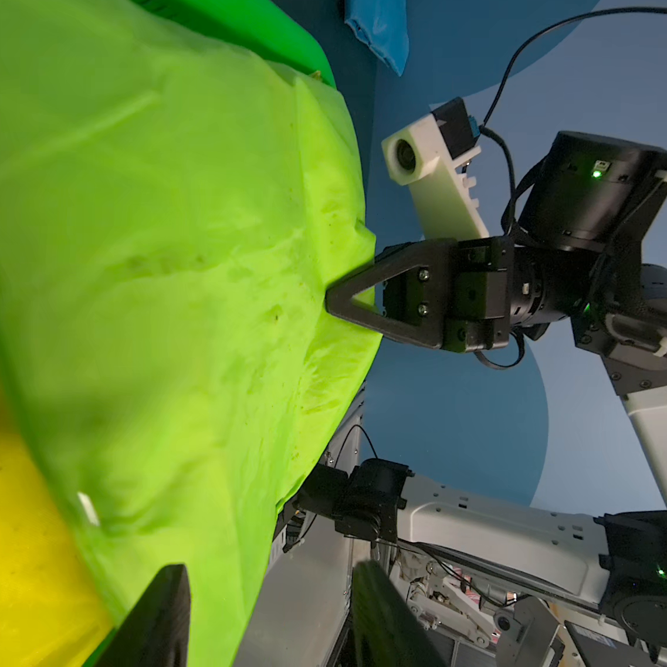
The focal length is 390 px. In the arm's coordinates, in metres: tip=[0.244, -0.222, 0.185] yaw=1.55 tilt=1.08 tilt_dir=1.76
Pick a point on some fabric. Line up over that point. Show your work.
Fabric: at (115, 268)
Going straight down, the gripper lands at: (135, 487)
Offset right in the image ≈ 0.005 m, after correcting for the viewing angle (in raw pixels, the point is left of the landing spot)
Offset up in the image ≈ 0.060 m
Image right, in the arm's axes = (cos(yaw), sin(yaw)) = (cos(1.55), sin(1.55)) = (0.021, 1.000)
Image up, in the arm's axes = (-sin(yaw), cos(yaw)) = (-1.000, 0.021)
Move = offset right × image right + offset up × image up = 0.005 × (0.021, 1.000) + 0.060 × (-1.000, 0.021) = (-0.060, 0.006) m
Goal = tip + move = (0.244, -0.222) + (-0.060, 0.006) = (0.184, -0.216) m
Distance to move = √((-0.060)² + 0.006²) = 0.060 m
Lined up before moving (within 0.02 m)? 0.060 ≥ 0.02, so no
